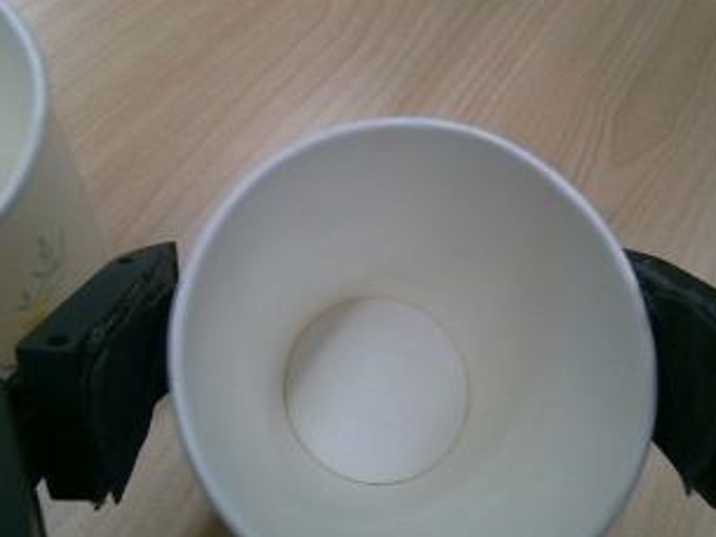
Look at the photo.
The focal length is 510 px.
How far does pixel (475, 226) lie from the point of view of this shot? 10.2 centimetres
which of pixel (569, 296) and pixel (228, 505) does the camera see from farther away pixel (569, 296)
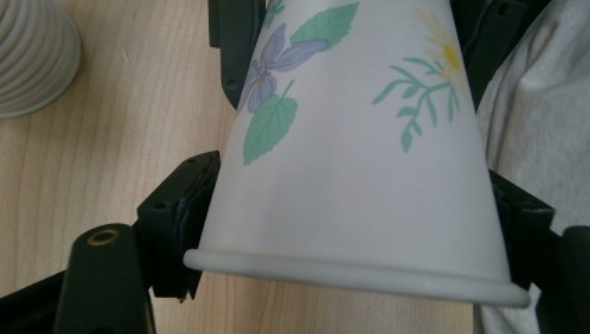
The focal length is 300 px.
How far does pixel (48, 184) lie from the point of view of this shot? 14.7 centimetres
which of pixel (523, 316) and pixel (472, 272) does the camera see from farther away pixel (523, 316)
